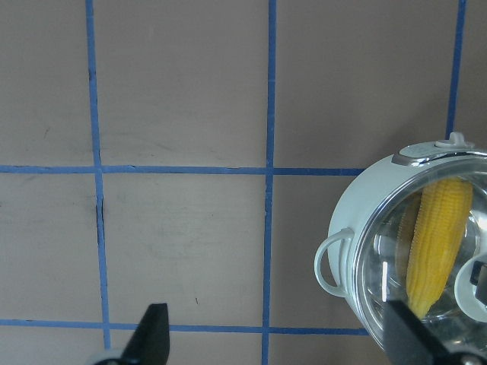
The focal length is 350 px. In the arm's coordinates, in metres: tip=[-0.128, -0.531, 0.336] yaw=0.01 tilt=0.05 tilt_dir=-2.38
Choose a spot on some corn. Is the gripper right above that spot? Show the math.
Corn: pixel (445, 198)
Spot straight below the gripper: (263, 191)
Gap right in the picture ≈ 0.201 m
Gap up in the picture ≈ 0.007 m
Picture right, in the arm's axes = (cos(yaw), sin(yaw)) = (cos(0.01), sin(0.01)) = (1.000, 0.010)
Picture up, in the arm's axes = (-sin(yaw), cos(yaw)) = (-0.010, 1.000)
Move = gap right × picture right + gap up × picture up = 0.201 × (1.000, 0.010) + 0.007 × (-0.010, 1.000) = (0.201, 0.009) m
New position = tip + move = (-0.128, -0.531) + (0.201, 0.009) = (0.073, -0.522) m
Distance to move = √(0.201² + 0.009²) = 0.201 m
Lined up (within 0.02 m)? 0.201 ≥ 0.02, so no
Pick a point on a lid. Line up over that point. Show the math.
Lid: pixel (421, 252)
Spot straight below the gripper: (263, 191)
Gap right in the picture ≈ 0.183 m
Gap up in the picture ≈ -0.060 m
Picture right, in the arm's axes = (cos(yaw), sin(yaw)) = (cos(0.01), sin(0.01)) = (1.000, 0.010)
Picture up, in the arm's axes = (-sin(yaw), cos(yaw)) = (-0.010, 1.000)
Move = gap right × picture right + gap up × picture up = 0.183 × (1.000, 0.010) + (-0.060) × (-0.010, 1.000) = (0.184, -0.058) m
New position = tip + move = (-0.128, -0.531) + (0.184, -0.058) = (0.056, -0.589) m
Distance to move = √(0.184² + (-0.058)²) = 0.193 m
Lined up before moving (within 0.02 m)? 0.193 ≥ 0.02, so no
